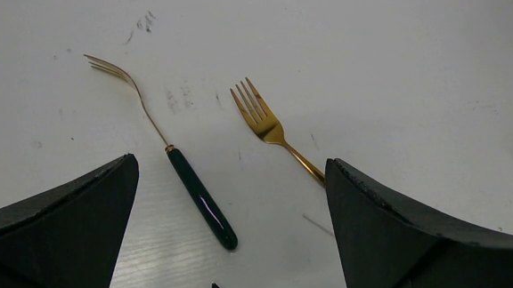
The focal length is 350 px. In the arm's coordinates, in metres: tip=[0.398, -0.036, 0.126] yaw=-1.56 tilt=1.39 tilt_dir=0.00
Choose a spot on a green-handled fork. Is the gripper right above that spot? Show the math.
Green-handled fork: at (193, 196)
Going straight down, the gripper lands at: (220, 222)
Gap right in the picture ≈ -0.020 m
Gap up in the picture ≈ 0.018 m
Picture right, in the arm's axes = (cos(yaw), sin(yaw)) = (cos(-1.56), sin(-1.56)) = (0.011, -1.000)
Picture up, in the arm's axes = (-sin(yaw), cos(yaw)) = (1.000, 0.011)
Move = gap right × picture right + gap up × picture up = -0.020 × (0.011, -1.000) + 0.018 × (1.000, 0.011) = (0.018, 0.020) m
Target = tip + move = (0.398, -0.036) + (0.018, 0.020) = (0.416, -0.016) m
Length of the move = √(0.018² + 0.020²) = 0.027 m
Lined up (within 0.02 m)? 0.027 ≥ 0.02, so no
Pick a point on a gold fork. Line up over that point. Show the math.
Gold fork: at (268, 121)
Going straight down, the gripper lands at: (220, 222)
Gap right in the picture ≈ 0.036 m
Gap up in the picture ≈ 0.084 m
Picture right, in the arm's axes = (cos(yaw), sin(yaw)) = (cos(-1.56), sin(-1.56)) = (0.011, -1.000)
Picture up, in the arm's axes = (-sin(yaw), cos(yaw)) = (1.000, 0.011)
Move = gap right × picture right + gap up × picture up = 0.036 × (0.011, -1.000) + 0.084 × (1.000, 0.011) = (0.084, -0.035) m
Target = tip + move = (0.398, -0.036) + (0.084, -0.035) = (0.482, -0.071) m
Length of the move = √(0.084² + (-0.035)²) = 0.091 m
Already lined up (within 0.02 m)? 0.091 ≥ 0.02, so no
